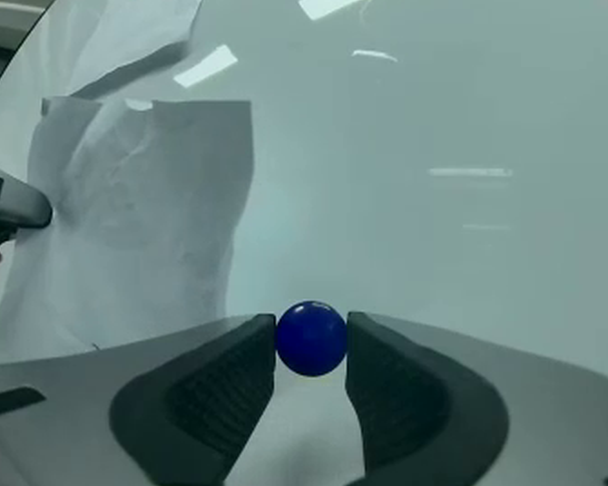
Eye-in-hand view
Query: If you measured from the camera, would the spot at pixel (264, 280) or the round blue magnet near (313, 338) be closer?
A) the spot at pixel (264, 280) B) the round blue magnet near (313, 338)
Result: B
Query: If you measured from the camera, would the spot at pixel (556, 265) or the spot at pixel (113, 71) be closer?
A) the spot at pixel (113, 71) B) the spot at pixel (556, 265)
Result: B
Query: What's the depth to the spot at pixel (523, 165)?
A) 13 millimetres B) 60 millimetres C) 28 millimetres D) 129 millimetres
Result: D
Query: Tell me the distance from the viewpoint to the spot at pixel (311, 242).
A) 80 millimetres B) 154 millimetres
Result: B
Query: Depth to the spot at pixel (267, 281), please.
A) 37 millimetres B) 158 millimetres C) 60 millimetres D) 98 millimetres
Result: B
